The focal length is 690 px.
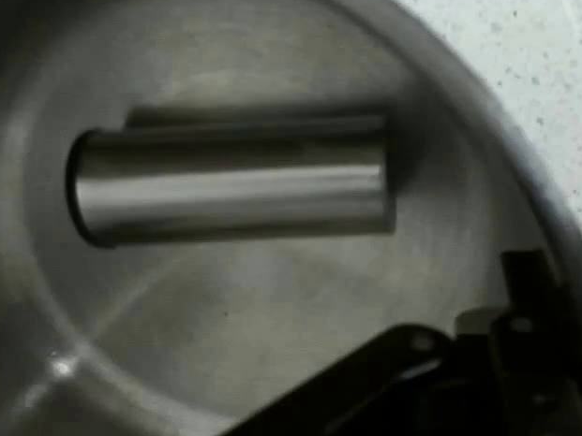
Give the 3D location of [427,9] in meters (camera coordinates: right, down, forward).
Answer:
(0.053, -0.081, 0.261)

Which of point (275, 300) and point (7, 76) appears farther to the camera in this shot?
point (275, 300)

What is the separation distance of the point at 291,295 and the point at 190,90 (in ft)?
0.23

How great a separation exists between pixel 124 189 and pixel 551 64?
0.16 metres

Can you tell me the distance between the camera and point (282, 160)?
0.635 ft

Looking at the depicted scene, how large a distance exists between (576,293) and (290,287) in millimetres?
122

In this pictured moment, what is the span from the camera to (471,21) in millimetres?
255

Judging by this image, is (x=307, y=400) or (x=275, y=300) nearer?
(x=307, y=400)

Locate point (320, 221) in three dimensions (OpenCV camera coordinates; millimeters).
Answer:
(9, 1, 198)

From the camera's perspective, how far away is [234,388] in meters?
0.23

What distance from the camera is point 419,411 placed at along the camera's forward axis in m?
0.12

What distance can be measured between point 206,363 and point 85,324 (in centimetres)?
4.1

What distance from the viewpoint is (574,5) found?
23.6 centimetres

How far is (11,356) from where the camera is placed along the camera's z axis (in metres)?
0.23

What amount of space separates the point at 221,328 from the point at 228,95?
78 millimetres

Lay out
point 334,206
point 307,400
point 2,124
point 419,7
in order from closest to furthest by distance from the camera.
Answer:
point 307,400, point 334,206, point 2,124, point 419,7

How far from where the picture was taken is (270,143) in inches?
7.69

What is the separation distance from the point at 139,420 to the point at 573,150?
0.19 m

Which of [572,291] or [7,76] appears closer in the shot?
[572,291]

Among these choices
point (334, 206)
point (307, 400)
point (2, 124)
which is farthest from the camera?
point (2, 124)

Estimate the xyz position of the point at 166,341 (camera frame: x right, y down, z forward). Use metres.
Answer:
(-0.040, 0.041, 0.238)

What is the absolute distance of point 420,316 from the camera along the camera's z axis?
8.08 inches

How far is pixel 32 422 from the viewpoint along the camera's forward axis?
9.11 inches
